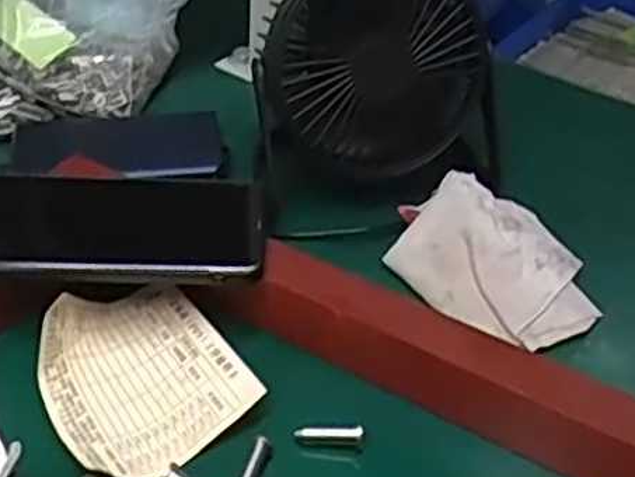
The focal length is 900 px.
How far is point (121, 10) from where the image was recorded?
619 millimetres

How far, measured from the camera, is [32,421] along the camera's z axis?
40.1 centimetres

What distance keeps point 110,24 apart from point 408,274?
0.940 feet

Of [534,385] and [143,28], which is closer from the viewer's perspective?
[534,385]

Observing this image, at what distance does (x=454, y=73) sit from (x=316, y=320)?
19.7 centimetres

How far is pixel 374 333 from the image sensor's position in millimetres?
410

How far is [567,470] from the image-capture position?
0.389m

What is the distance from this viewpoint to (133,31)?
0.616 meters

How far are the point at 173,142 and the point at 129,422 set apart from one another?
0.222m

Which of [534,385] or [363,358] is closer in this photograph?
[534,385]

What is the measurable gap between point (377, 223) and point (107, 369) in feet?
0.596

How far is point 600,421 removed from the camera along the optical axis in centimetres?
36.4

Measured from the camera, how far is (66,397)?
412 millimetres

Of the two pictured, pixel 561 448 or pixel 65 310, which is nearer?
pixel 561 448

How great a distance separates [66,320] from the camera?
1.422 feet

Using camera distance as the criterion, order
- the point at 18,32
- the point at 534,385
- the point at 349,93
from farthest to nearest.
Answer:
the point at 18,32
the point at 349,93
the point at 534,385

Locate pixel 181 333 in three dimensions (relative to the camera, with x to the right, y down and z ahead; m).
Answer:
(-0.067, 0.047, 0.446)

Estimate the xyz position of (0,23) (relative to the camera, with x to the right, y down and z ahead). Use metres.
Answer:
(-0.206, -0.140, 0.575)

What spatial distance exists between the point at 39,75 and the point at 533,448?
382 mm

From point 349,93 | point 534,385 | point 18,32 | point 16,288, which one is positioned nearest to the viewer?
point 534,385

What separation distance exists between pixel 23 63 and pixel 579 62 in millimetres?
1149

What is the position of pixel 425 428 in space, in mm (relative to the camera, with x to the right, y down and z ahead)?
(51, 90, 428)

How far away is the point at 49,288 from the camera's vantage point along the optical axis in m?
0.427
